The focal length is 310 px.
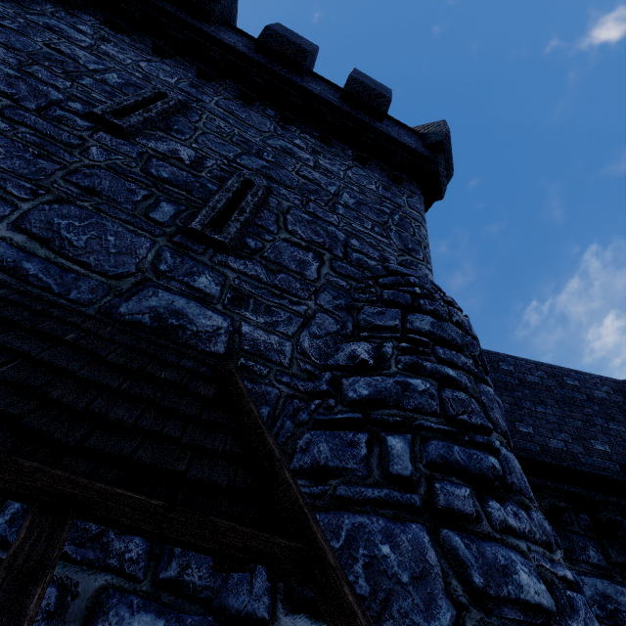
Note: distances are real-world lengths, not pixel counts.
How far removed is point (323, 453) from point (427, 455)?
87 cm

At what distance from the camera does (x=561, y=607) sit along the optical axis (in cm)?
221

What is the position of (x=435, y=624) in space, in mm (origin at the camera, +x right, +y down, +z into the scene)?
(690, 1752, 1760)

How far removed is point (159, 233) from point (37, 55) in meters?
4.28

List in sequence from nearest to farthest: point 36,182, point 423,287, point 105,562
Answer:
1. point 105,562
2. point 36,182
3. point 423,287

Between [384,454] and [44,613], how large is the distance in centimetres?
230

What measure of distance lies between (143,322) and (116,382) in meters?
1.07

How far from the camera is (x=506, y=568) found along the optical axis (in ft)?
6.80

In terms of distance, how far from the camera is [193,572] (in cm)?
209

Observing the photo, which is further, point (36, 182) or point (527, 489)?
point (36, 182)

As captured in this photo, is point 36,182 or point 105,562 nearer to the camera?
point 105,562

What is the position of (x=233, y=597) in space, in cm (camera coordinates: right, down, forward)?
(-51, 183, 202)

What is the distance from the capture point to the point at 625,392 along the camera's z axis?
725cm

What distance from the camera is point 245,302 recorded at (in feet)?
12.0

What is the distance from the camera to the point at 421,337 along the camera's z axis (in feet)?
12.7

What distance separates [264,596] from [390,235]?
18.2 feet

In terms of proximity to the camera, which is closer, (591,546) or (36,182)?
(36,182)

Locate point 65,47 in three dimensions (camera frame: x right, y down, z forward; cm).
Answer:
(-436, -467, 550)

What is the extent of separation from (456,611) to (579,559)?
5519 millimetres

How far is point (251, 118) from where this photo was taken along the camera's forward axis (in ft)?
22.2

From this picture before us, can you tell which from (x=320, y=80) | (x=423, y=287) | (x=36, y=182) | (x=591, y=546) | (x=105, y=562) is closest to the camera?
(x=105, y=562)

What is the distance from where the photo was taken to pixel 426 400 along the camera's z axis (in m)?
3.06

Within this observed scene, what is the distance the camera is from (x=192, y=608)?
1.98m
